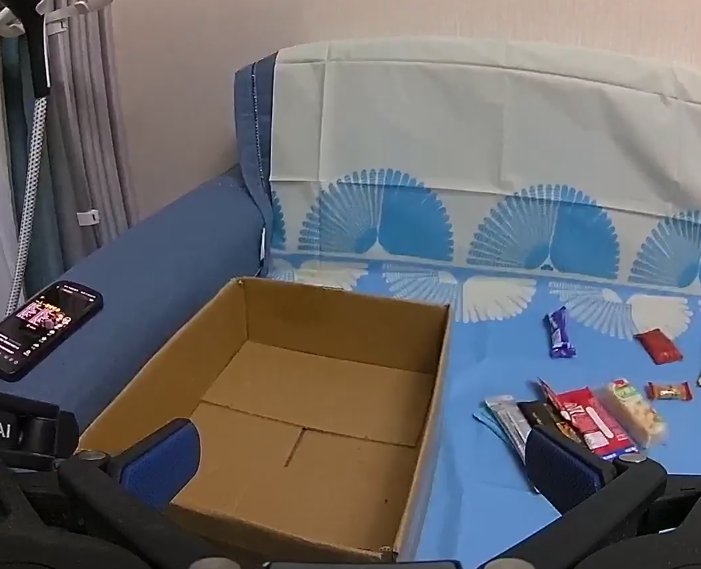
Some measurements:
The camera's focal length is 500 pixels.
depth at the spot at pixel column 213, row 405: 552 mm
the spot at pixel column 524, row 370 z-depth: 640 mm
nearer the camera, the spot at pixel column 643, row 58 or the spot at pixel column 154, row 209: the spot at pixel column 643, row 58
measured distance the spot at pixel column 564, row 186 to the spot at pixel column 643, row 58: 283 mm
